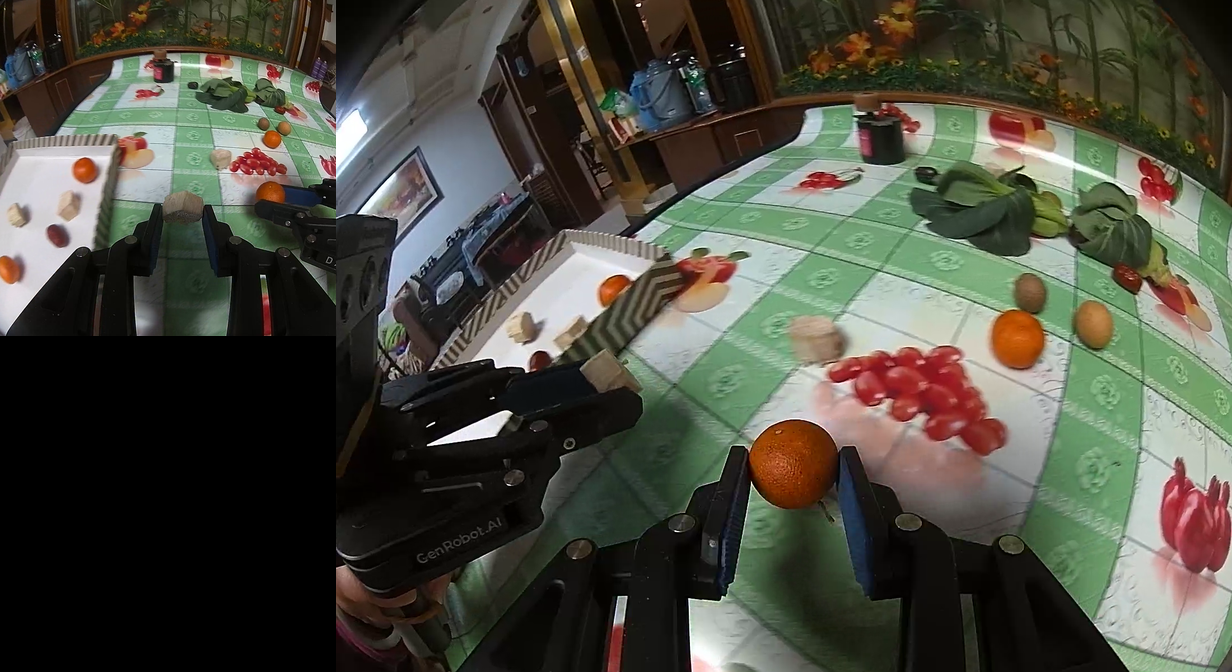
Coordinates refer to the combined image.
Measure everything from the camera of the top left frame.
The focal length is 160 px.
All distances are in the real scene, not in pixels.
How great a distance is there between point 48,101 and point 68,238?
1.38 meters

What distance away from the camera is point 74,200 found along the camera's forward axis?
160 millimetres

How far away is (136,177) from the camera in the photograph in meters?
0.20

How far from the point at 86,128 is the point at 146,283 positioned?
27.4 cm

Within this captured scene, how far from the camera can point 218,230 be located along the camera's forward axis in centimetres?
8.6

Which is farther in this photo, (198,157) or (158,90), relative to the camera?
(158,90)

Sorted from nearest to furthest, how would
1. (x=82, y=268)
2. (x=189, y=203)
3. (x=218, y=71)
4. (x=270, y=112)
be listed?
(x=82, y=268), (x=189, y=203), (x=270, y=112), (x=218, y=71)

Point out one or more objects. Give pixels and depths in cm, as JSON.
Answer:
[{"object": "zigzag-rimmed white cardboard tray", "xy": [106, 188], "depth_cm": 16.0}, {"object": "beige wooden chunk", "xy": [219, 159], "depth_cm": 19.4}]

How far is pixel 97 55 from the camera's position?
941 mm

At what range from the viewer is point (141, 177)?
0.667 ft

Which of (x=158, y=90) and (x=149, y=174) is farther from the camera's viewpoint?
(x=158, y=90)

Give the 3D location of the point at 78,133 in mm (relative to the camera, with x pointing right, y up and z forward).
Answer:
(-169, 65, 272)

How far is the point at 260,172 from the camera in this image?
0.20 meters

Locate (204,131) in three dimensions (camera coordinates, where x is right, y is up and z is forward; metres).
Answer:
(0.059, 0.059, 0.258)

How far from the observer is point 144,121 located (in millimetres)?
280

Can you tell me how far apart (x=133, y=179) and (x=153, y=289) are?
5.04 inches

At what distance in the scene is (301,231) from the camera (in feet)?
0.26

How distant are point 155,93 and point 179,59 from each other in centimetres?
20.0
